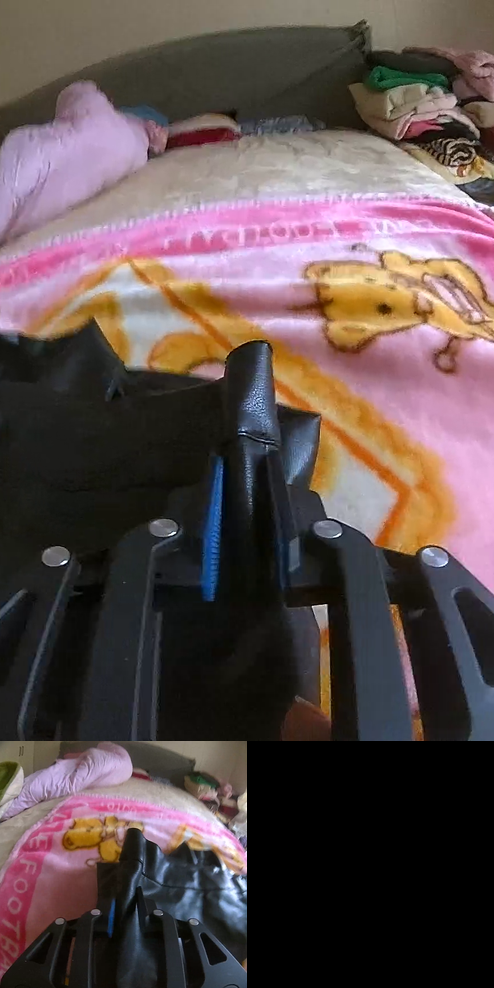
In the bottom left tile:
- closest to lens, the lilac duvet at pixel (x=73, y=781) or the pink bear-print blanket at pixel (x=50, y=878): the pink bear-print blanket
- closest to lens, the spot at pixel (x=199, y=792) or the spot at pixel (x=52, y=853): the spot at pixel (x=52, y=853)
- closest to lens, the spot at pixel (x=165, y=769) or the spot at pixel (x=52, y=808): the spot at pixel (x=52, y=808)
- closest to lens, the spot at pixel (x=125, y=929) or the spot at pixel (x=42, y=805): the spot at pixel (x=125, y=929)
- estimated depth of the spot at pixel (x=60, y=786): 0.418m
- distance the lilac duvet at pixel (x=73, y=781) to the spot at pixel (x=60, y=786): 0.075m
